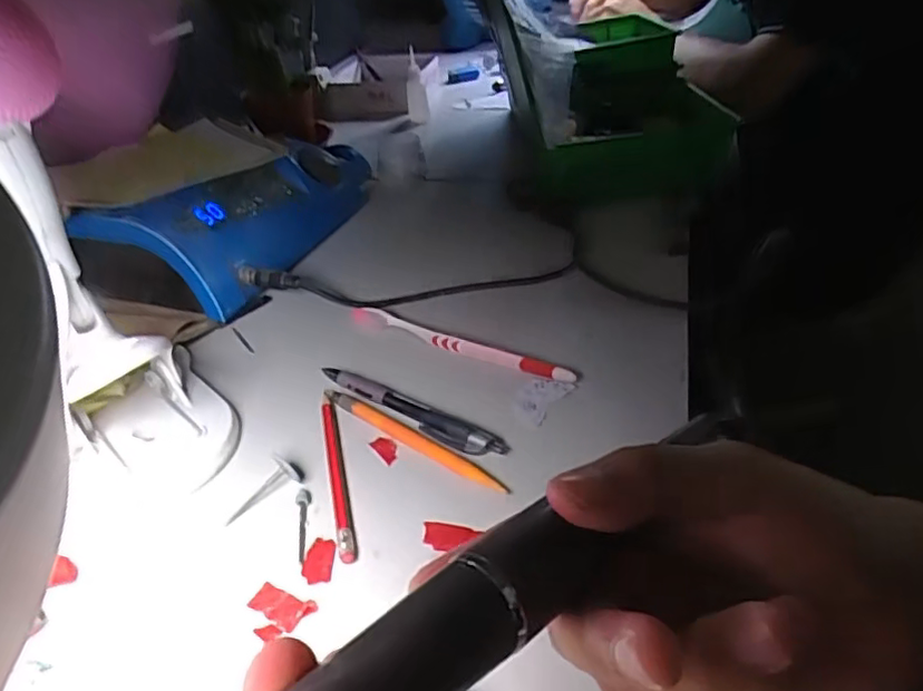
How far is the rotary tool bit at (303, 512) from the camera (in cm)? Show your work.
Opposite edges: (308, 489), (299, 565)
Actual span parallel to the image plane ~ 4.0 cm
Apparent span = sqrt((308 - 299)**2 + (565 - 489)**2) = 77 px
Focal length ~ 670 px
Distance from the camera = focal length * actual span / apparent span = 670 * 4.0 / 77 = 34.8 cm
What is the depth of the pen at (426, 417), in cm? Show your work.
Opposite edges: (321, 370), (506, 453)
Actual span parallel to the image plane ~ 12.2 cm
Apparent span = sqrt((506 - 321)**2 + (453 - 370)**2) = 203 px
Distance from the camera = focal length * actual span / apparent span = 670 * 12.2 / 203 = 40.3 cm
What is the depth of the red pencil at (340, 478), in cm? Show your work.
Opposite edges: (326, 391), (349, 563)
Actual span parallel to the image plane ~ 9.7 cm
Apparent span = sqrt((349 - 326)**2 + (563 - 391)**2) = 174 px
Distance from the camera = focal length * actual span / apparent span = 670 * 9.7 / 174 = 37.4 cm
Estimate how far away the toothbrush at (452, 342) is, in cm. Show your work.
Opposite edges: (353, 312), (576, 381)
Actual span parallel to the image plane ~ 15.8 cm
Apparent span = sqrt((576 - 353)**2 + (381 - 312)**2) = 233 px
Distance from the camera = focal length * actual span / apparent span = 670 * 15.8 / 233 = 45.4 cm
